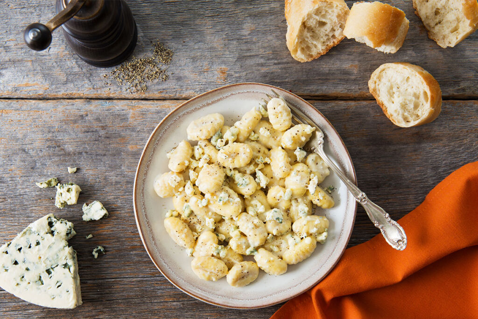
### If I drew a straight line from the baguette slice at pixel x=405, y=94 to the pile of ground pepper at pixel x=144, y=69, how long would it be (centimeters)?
roughly 26.2 centimeters

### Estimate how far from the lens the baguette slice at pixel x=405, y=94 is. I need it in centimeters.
roughly 49.5 centimeters

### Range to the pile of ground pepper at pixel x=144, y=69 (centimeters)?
roughly 50.6 centimeters

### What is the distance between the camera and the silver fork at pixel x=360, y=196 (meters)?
roughly 0.462 meters

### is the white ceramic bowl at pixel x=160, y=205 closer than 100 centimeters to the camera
yes

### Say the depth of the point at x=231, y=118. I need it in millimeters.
roughly 488 millimeters

